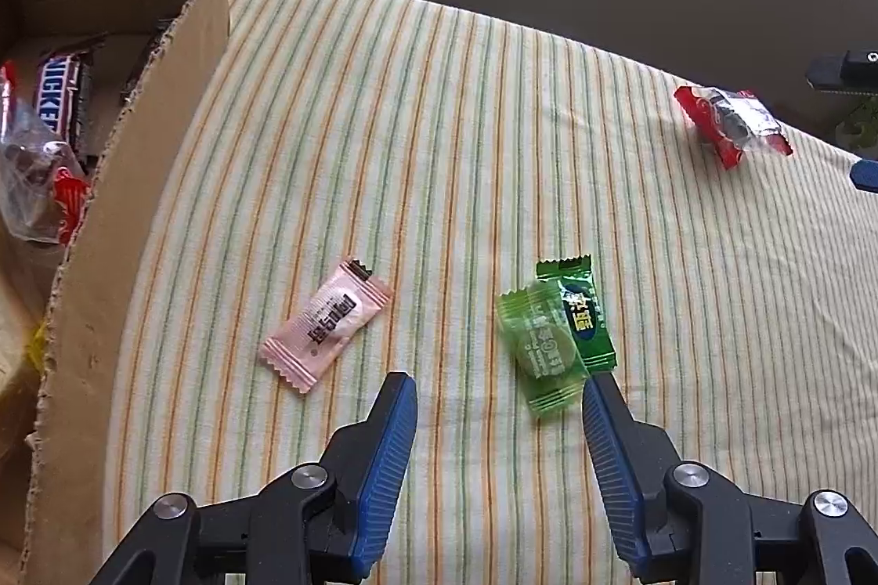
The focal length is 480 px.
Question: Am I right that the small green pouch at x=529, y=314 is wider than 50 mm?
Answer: no

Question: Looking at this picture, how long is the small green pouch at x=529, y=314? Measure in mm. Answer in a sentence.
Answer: At full length, the small green pouch at x=529, y=314 measures close to 47 mm.

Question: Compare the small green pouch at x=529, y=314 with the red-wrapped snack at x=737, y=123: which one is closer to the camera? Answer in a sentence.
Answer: Of the small green pouch at x=529, y=314 and the red-wrapped snack at x=737, y=123, the camera is closer to the small green pouch.

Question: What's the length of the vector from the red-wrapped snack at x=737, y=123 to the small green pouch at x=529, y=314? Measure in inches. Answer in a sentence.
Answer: The actual distance between the red-wrapped snack at x=737, y=123 and the small green pouch at x=529, y=314 is close to 6.4 in.

